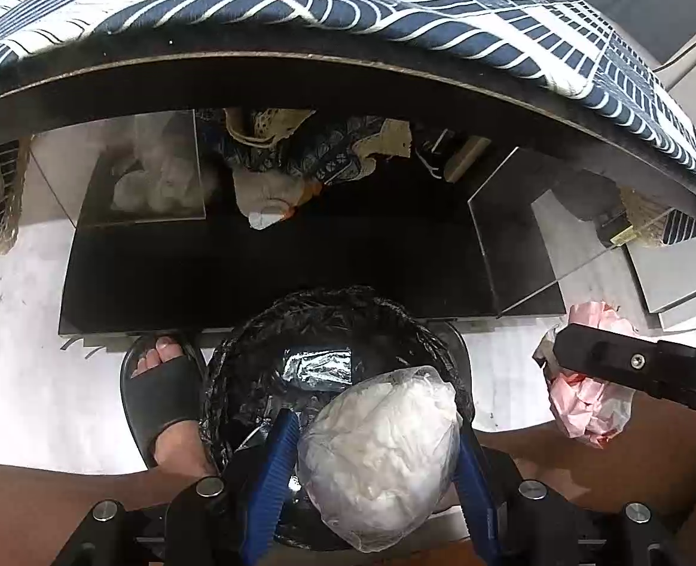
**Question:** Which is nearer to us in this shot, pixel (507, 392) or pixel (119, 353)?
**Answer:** pixel (119, 353)

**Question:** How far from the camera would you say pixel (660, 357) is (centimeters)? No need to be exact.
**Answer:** 9

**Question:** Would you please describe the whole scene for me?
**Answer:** A gripper with blue pads holds a bundle wrapped in clear plastic above a bin with a black liner, while another gripper at the right is next to a crumpled pink and white item. A person's legs and a foot in a black sandal are visible around the bin. Behind it is a dark piece of furniture with assorted items on its shelf and a blue and white patterned cloth on top.

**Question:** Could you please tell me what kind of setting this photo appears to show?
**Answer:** It appears to be an indoor room with a pale floor, seen beside a dark piece of furniture with a low shelf.

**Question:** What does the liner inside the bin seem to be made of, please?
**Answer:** Thin black plastic

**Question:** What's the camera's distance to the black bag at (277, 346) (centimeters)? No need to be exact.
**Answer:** 40

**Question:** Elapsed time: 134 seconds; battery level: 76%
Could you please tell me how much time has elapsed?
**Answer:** The elapsed time is 134 seconds.

